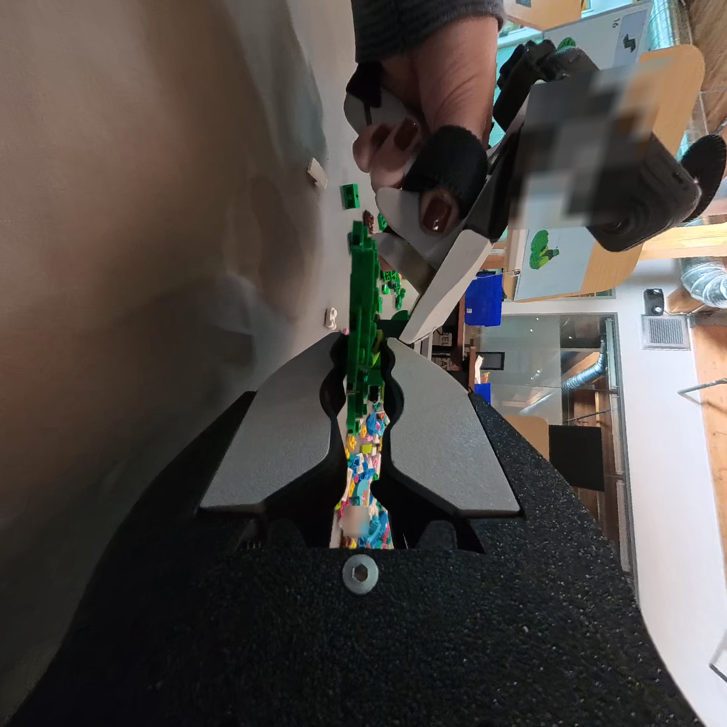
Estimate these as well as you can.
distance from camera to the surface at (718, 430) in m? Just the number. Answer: 2.98
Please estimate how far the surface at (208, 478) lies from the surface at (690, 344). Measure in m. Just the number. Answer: 4.73
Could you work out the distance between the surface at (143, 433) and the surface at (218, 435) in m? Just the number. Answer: 0.03
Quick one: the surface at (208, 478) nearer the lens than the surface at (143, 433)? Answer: Yes.
